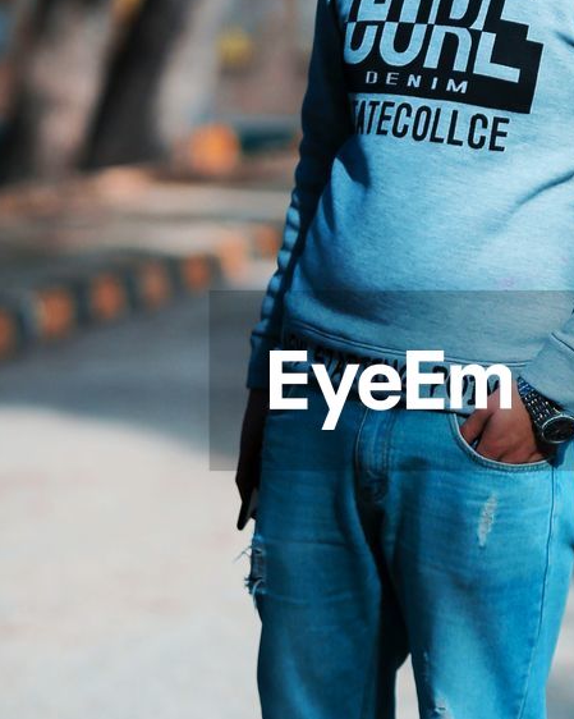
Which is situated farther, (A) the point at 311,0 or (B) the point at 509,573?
(A) the point at 311,0

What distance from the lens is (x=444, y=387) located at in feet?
10.4

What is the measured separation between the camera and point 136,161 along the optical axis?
18.4 metres

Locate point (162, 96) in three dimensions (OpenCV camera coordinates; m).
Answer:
(-0.84, -1.78, 18.41)

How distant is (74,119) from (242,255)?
3.36m

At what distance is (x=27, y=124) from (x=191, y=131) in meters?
2.43

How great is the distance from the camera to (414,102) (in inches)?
126

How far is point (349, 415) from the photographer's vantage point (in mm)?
3244

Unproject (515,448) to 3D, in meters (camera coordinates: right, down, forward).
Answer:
(0.27, 0.10, 3.15)

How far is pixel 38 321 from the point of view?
11.9 meters

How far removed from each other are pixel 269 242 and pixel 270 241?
13 mm

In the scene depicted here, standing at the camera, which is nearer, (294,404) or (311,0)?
(294,404)

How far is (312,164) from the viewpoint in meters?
3.47

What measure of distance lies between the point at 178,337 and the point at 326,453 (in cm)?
867

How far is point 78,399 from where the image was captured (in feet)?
33.2

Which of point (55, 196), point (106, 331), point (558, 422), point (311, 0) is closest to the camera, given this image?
point (558, 422)

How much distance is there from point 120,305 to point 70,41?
4.86 metres

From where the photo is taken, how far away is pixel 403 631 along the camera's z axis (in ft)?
11.1

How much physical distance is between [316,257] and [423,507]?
1.13 feet

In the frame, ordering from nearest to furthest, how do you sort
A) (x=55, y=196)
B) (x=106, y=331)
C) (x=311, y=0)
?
(x=106, y=331) → (x=55, y=196) → (x=311, y=0)

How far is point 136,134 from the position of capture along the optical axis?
18.4m

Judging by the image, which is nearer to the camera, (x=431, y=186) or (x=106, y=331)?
(x=431, y=186)

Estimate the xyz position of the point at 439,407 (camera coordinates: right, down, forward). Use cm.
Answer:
(18, 6, 318)
